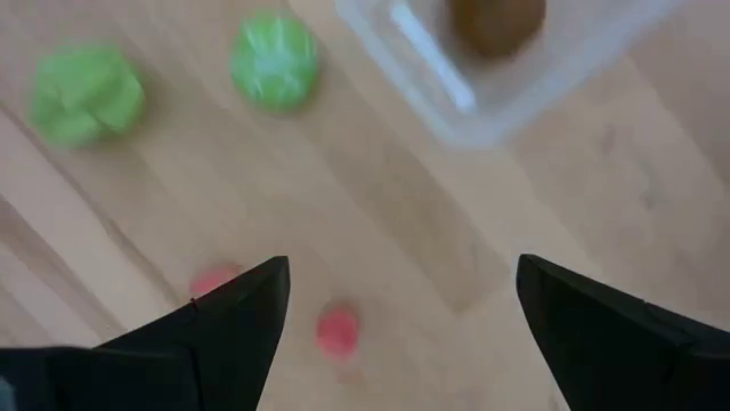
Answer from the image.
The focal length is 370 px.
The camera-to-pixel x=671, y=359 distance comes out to six centimetres.
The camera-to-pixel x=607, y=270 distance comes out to twenty-four centimetres.
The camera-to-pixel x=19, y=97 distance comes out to twenty-four centimetres.
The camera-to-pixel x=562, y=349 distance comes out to eight centimetres.
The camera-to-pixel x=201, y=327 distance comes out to six centimetres.
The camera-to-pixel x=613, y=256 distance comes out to twenty-four centimetres.
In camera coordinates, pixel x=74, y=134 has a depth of twenty-two centimetres.
